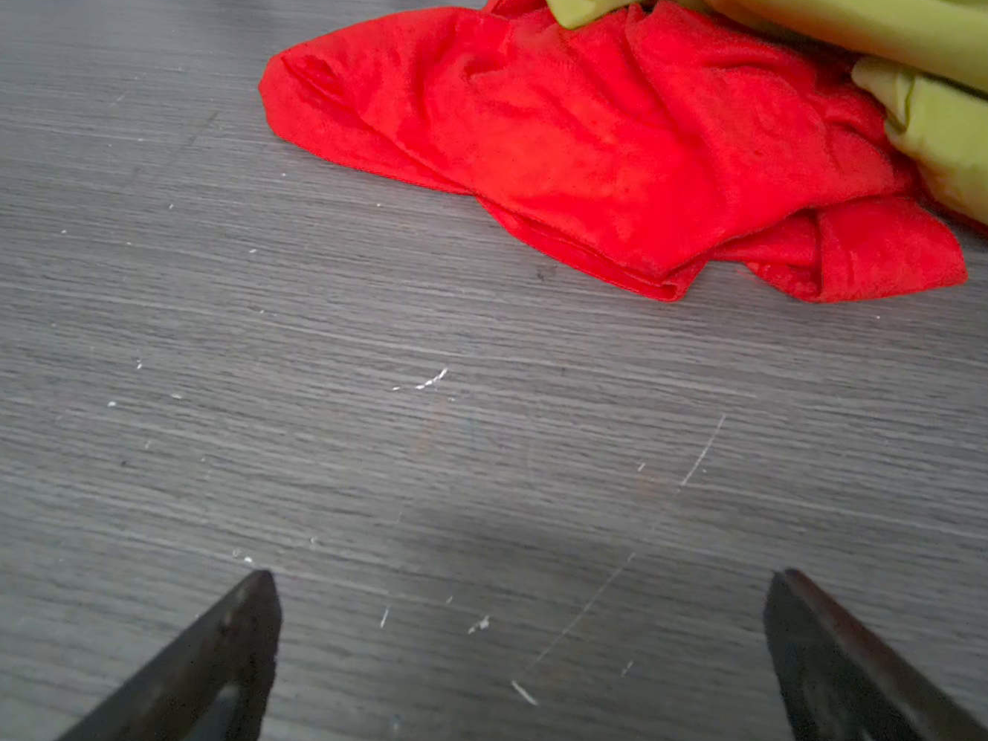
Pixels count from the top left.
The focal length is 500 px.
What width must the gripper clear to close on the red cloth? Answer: 4.4 inches
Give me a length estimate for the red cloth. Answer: 11.5 inches
